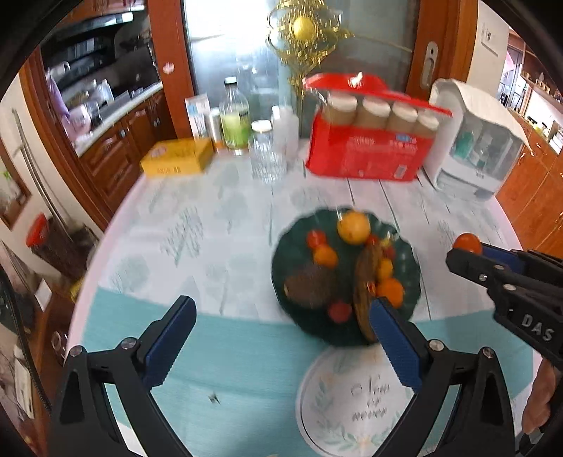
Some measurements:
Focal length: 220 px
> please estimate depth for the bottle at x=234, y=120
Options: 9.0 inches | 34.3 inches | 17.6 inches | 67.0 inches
17.6 inches
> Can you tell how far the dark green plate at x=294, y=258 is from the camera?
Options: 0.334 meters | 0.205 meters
0.334 meters
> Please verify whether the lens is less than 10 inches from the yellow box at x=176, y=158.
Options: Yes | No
No
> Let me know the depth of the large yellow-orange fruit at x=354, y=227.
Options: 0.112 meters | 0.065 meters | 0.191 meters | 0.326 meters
0.326 meters
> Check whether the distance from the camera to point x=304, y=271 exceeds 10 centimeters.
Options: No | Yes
Yes
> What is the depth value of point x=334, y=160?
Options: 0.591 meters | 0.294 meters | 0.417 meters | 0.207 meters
0.417 meters
